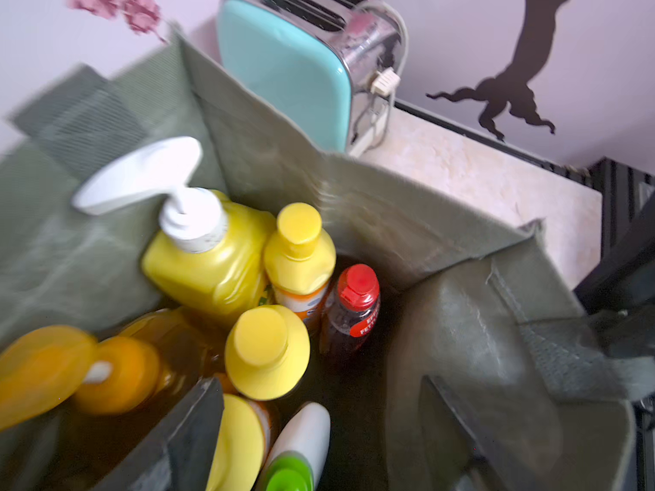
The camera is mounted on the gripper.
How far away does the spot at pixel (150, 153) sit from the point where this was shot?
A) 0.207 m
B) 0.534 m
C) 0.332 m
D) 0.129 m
D
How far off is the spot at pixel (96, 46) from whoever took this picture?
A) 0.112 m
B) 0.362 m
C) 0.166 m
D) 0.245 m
B
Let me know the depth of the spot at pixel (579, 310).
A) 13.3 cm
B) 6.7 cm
A
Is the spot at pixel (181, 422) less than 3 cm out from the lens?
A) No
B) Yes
A
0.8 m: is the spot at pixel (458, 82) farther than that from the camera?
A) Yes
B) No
B
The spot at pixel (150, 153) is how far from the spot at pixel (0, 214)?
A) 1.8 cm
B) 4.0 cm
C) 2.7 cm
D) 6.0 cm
D
